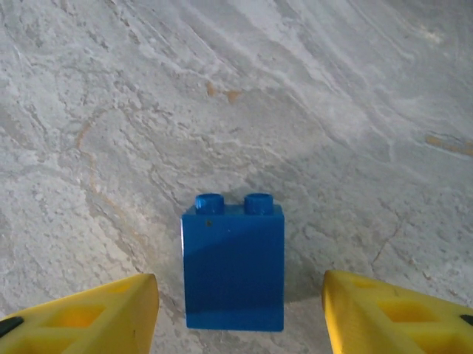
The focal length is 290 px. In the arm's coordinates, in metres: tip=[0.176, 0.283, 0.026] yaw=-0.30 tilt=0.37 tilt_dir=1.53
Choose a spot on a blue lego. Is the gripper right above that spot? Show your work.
Blue lego: at (233, 262)
Where the gripper would land: (240, 286)
Offset right in the image ≈ -0.002 m
Offset up in the image ≈ 0.010 m
Image right, in the arm's axes = (cos(yaw), sin(yaw)) = (cos(-0.30), sin(-0.30)) = (0.955, -0.296)
Image up, in the arm's axes = (-sin(yaw), cos(yaw)) = (0.296, 0.955)
Move = offset right × image right + offset up × image up = -0.002 × (0.955, -0.296) + 0.010 × (0.296, 0.955) = (0.001, 0.010) m
Goal = tip + move = (0.176, 0.283) + (0.001, 0.010) = (0.177, 0.293) m
Distance to move = √(0.001² + 0.010²) = 0.010 m
Lined up (within 0.02 m)? 0.010 < 0.02, so yes
